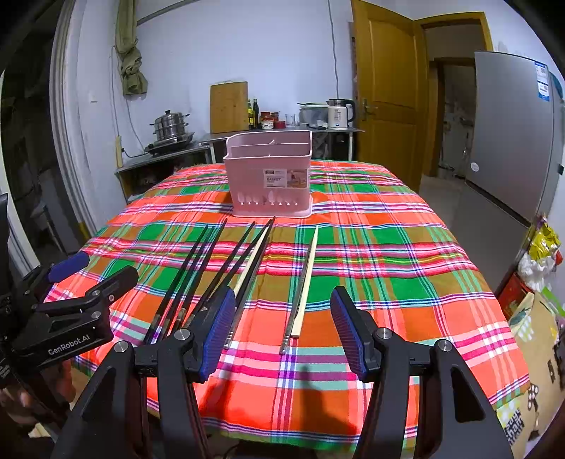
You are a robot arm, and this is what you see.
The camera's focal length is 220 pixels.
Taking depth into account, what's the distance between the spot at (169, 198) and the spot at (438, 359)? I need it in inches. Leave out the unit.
22.4
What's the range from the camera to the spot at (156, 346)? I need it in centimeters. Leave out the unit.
6.8
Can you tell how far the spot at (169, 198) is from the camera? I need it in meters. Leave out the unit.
0.489
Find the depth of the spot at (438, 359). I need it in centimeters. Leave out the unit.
5.4
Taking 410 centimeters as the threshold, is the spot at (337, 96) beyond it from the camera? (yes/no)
No.
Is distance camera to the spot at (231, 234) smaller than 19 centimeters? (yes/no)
No.
